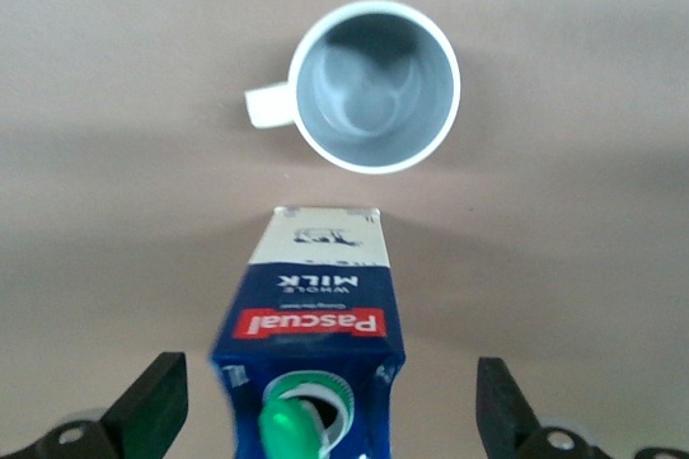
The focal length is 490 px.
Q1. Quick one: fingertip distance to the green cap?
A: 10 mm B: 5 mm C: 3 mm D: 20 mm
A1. D

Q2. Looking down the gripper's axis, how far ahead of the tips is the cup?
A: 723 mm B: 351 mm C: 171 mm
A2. C

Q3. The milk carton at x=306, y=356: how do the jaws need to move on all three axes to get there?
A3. 9 mm to the left; 9 mm up; 1 mm forward

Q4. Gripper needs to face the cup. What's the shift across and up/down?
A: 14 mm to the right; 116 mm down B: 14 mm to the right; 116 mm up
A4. B

